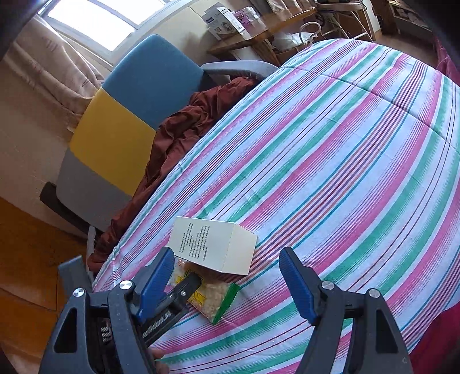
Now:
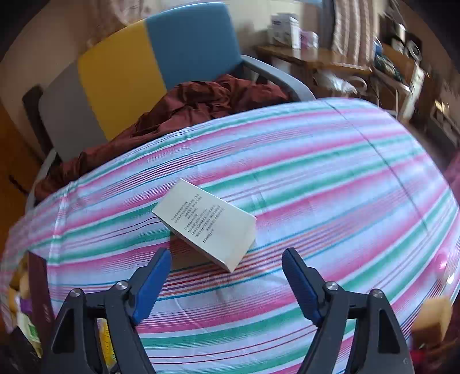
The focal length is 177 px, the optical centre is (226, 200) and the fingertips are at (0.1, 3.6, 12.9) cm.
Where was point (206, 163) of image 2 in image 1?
[203, 184]
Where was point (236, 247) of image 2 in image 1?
[225, 256]
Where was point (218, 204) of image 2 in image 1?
[205, 225]
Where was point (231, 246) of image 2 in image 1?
[221, 257]
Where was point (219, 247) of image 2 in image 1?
[215, 260]
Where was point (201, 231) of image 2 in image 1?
[200, 252]
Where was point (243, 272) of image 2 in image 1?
[256, 266]
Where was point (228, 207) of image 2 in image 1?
[213, 224]
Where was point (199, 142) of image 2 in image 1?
[192, 168]
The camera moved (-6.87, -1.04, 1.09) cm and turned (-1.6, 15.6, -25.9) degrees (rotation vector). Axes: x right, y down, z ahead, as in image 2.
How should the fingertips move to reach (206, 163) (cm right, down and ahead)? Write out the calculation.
Same point in image 1: (203, 184)
Lens distortion: small
Without the rotation = (203, 184) rotated by (1.6, -15.6, 25.9) degrees = (164, 158)
Disparity in x = 164 - 206 = -42 px
Pixels from centre = 164 - 226 = -62 px
Depth = (focal length * move right - pixels from centre * move ahead) / disparity = (177 * (-6.87) - (-62) * 1.09) / (-42) = (-1215.99 - (-67.58)) / (-42) = -1148.41 / (-42) = 27.3 cm
Right of the camera ≈ -3.2 cm
Down from the camera ≈ -5.9 cm
From the fingertips = (right, down, depth) - fingertips = (-3.2, -5.9, 27.3) - (0.1, 3.6, 12.9) = (-3.3, -9.5, 14.4) cm
Between the fingers? no
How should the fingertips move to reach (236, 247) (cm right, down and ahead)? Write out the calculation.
Same point in image 1: (225, 256)
Lens distortion: small
Without the rotation = (225, 256) rotated by (1.6, -15.6, 25.9) degrees = (152, 236)
Disparity in x = 152 - 236 = -84 px
Pixels from centre = 152 - 226 = -74 px
Depth = (focal length * move right - pixels from centre * move ahead) / disparity = (177 * (-6.87) - (-74) * 1.09) / (-84) = (-1215.99 - (-80.66)) / (-84) = -1135.33 / (-84) = 13.5 cm
Right of the camera = (x - centre x) * depth / focal length = (236 - 226) * 13.5 / 177 = 0.8 cm
Down from the camera = (y - centre y) * depth / focal length = (247 - 200) * 13.5 / 177 = 3.6 cm
From the fingertips = (right, down, depth) - fingertips = (0.8, 3.6, 13.5) - (0.1, 3.6, 12.9) = (0.7, 0.0, 0.6) cm
Between the fingers? maybe
